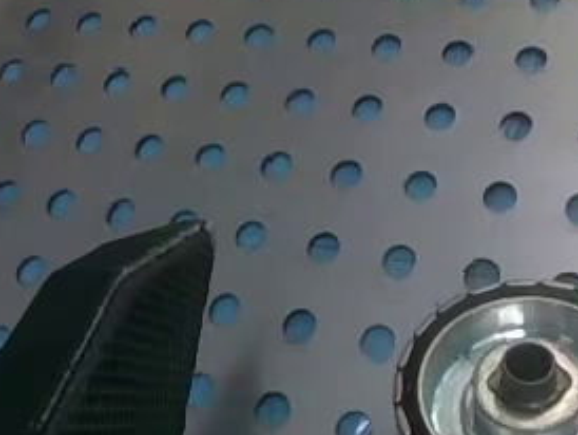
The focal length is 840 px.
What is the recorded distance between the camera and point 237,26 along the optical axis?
183 mm

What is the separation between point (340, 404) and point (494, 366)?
0.035 metres

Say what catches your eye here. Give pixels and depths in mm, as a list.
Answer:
- metal roller [534, 404]: 105 mm

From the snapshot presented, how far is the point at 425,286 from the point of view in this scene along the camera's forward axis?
0.142 meters

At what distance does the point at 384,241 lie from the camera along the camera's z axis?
0.148 m

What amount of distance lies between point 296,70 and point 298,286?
0.048 metres

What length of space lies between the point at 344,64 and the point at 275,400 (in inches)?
2.70

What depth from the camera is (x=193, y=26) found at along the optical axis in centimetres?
18.9

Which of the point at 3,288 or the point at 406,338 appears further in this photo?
the point at 3,288

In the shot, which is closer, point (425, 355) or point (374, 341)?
point (425, 355)

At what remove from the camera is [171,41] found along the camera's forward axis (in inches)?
7.40

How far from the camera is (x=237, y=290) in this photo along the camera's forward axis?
0.508 ft

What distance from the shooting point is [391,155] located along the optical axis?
0.512 ft

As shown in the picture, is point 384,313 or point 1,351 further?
point 384,313

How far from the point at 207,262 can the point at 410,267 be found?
0.051 meters

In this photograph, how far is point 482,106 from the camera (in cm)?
15.4

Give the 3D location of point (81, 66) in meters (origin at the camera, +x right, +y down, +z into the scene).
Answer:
(-0.046, -0.034, 0.194)

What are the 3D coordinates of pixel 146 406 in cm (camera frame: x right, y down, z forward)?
(-1.3, 1.8, 8.3)
